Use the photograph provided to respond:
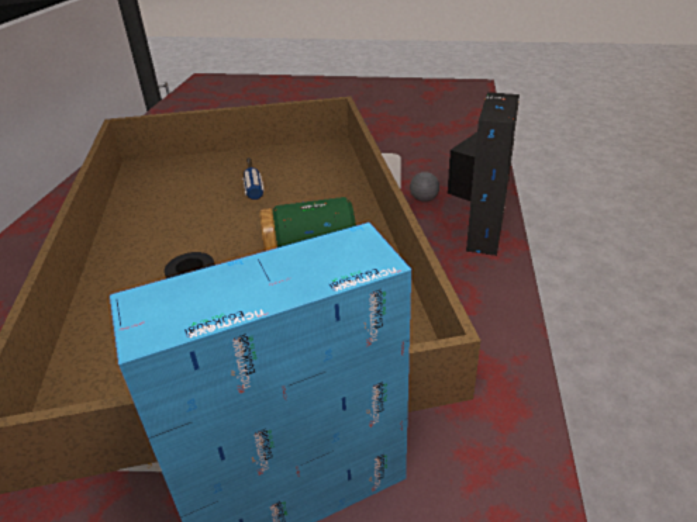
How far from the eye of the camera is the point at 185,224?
75.6 centimetres

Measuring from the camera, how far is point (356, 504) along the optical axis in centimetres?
42.9

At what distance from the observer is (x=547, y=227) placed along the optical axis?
7.604ft

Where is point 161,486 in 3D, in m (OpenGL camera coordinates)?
(-0.148, -0.178, -0.452)

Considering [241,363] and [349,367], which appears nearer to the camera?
[241,363]

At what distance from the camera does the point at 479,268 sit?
0.65m

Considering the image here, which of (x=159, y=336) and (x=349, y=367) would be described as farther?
(x=349, y=367)

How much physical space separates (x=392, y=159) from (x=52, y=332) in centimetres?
54.4

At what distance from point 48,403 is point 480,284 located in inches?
17.78

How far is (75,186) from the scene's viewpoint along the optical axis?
0.70m

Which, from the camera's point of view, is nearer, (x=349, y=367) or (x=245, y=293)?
(x=245, y=293)

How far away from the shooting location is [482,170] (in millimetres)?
609

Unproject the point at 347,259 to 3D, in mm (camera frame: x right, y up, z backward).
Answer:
(-1, 1, -324)

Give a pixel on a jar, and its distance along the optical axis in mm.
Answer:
[304,221], 641 mm

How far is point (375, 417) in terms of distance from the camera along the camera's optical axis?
378mm

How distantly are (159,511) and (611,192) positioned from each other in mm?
2576

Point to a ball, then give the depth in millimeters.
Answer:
[424,186], 752 millimeters

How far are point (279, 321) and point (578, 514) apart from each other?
287 millimetres

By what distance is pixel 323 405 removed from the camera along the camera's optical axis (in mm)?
348

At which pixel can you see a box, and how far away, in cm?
[272, 386], 31.9 cm
